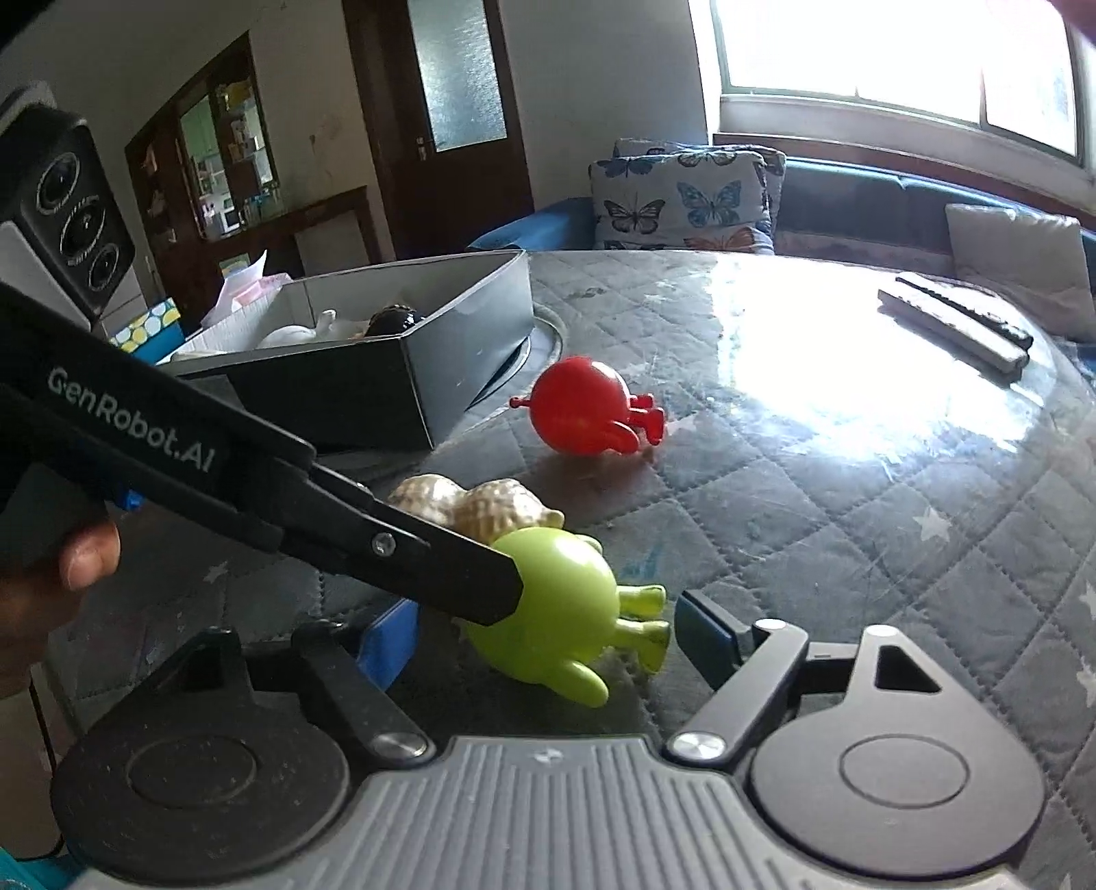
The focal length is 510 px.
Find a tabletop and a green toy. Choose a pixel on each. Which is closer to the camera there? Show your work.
Tabletop: at (822, 514), depth ~ 20.1 cm
Green toy: at (562, 589), depth ~ 12.9 cm
Depths: 12.9 < 20.1
Answer: green toy
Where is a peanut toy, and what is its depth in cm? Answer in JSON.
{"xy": [480, 507], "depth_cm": 18.1}
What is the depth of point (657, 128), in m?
1.57
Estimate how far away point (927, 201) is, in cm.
118.0
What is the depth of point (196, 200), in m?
3.01
